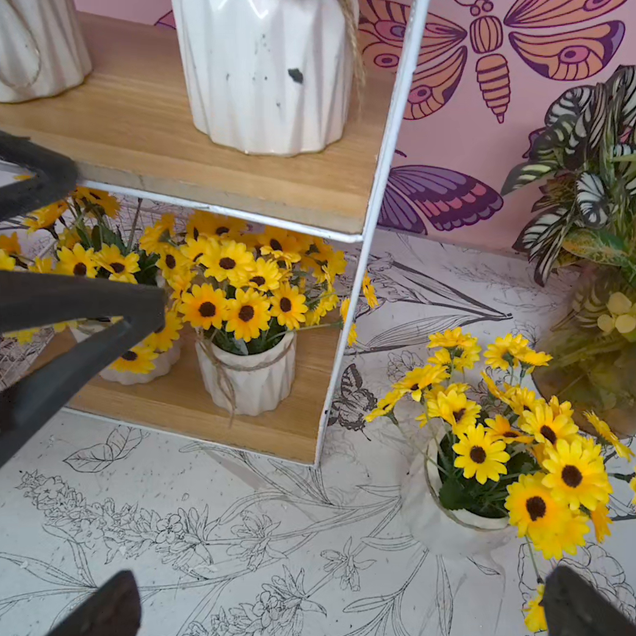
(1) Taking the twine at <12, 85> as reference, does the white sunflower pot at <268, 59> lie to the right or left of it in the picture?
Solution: Right.
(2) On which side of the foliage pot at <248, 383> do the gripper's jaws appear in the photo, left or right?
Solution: Right.
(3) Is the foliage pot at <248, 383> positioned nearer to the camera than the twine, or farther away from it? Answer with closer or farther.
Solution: Farther.
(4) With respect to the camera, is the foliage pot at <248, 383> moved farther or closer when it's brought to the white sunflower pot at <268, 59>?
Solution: Closer.
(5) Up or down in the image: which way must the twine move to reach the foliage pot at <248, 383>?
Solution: Down.
